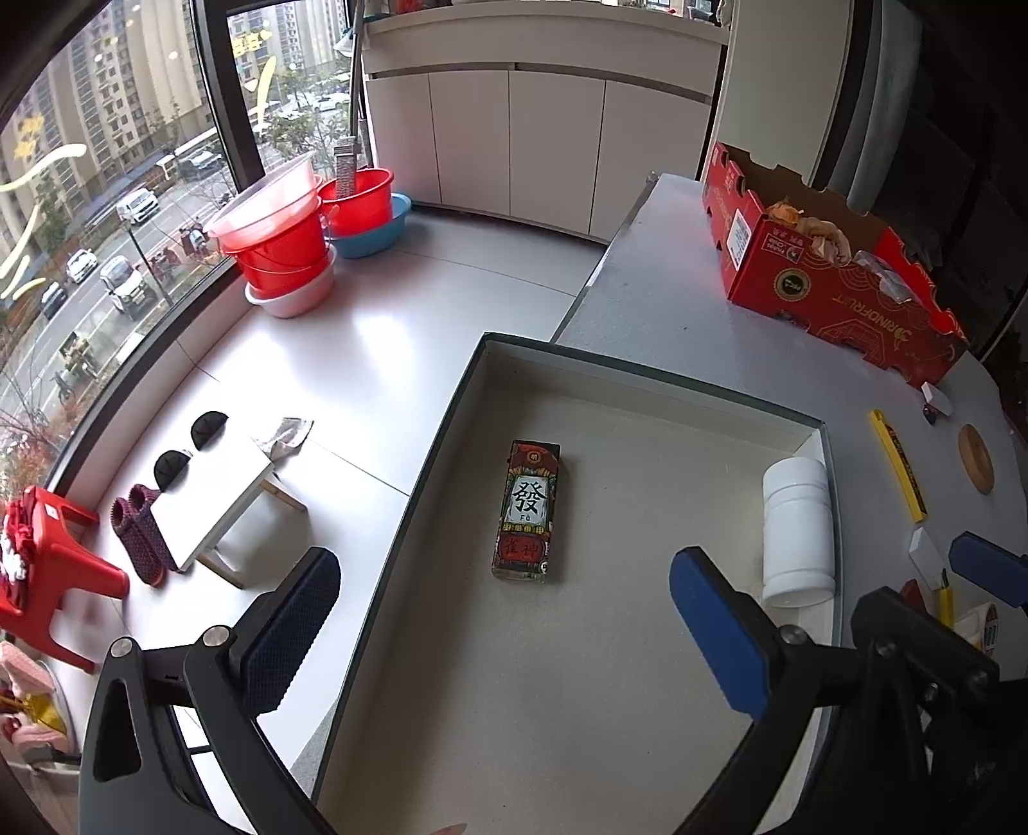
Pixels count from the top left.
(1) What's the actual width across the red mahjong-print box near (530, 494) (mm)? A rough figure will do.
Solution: Around 23 millimeters
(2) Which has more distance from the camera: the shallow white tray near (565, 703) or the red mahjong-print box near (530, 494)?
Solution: The red mahjong-print box
